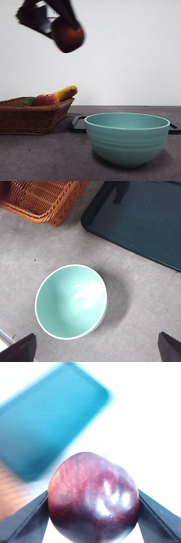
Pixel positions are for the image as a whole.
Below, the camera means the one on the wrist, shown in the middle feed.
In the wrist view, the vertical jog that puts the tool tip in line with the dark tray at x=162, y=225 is 47 mm up.
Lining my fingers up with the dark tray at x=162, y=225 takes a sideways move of 115 mm right.
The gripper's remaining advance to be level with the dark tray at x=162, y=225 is 278 mm.
